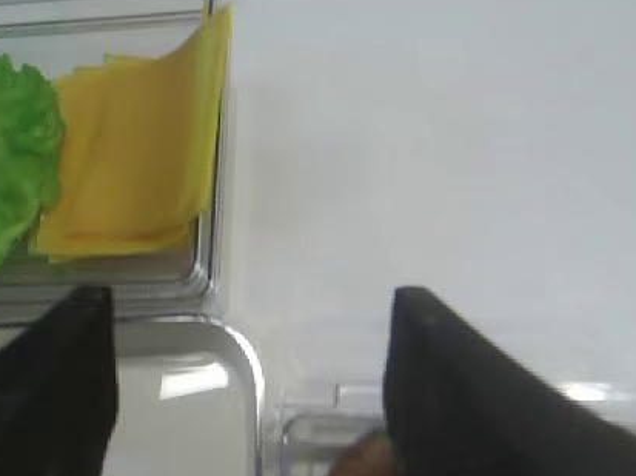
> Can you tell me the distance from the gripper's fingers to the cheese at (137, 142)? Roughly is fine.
8 in
